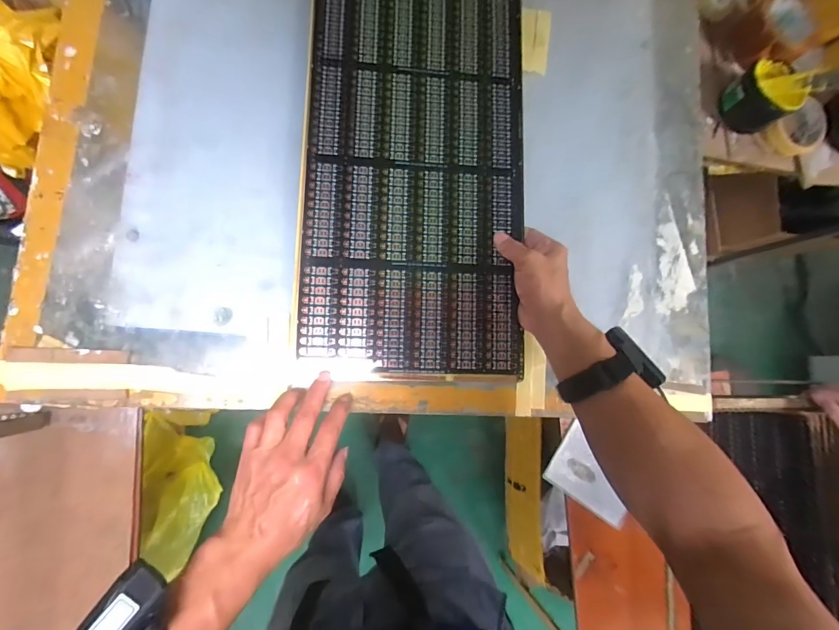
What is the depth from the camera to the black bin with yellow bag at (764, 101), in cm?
56.1
